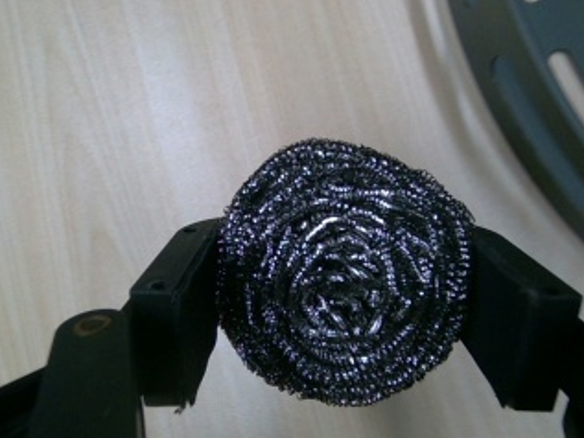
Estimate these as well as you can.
What is the distance between the camera and the round steel-wool scourer located at (345, 232)?

2.6 in.

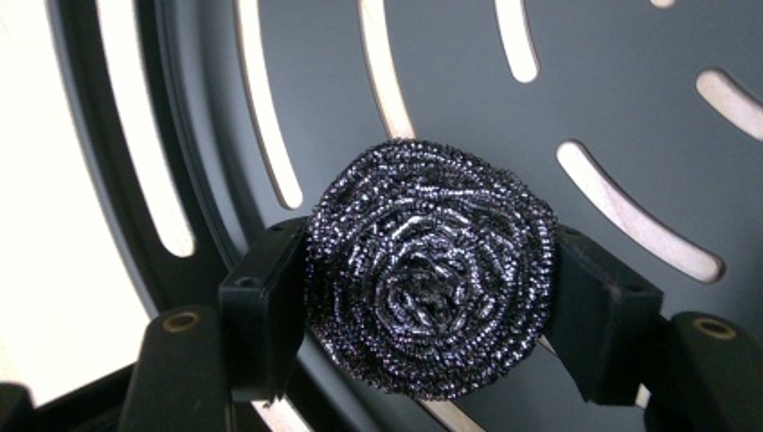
What is the distance between the camera and the round steel-wool scourer located at (427, 296)?

2.6 in.

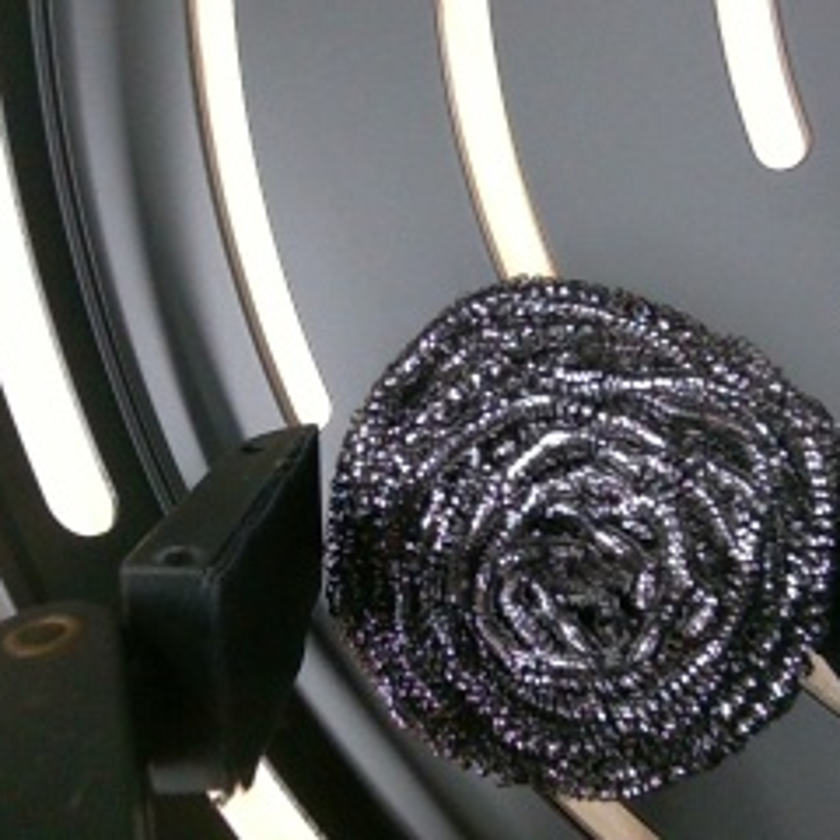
What is the distance between the camera and the round steel-wool scourer located at (586, 498)?

2.6 in.

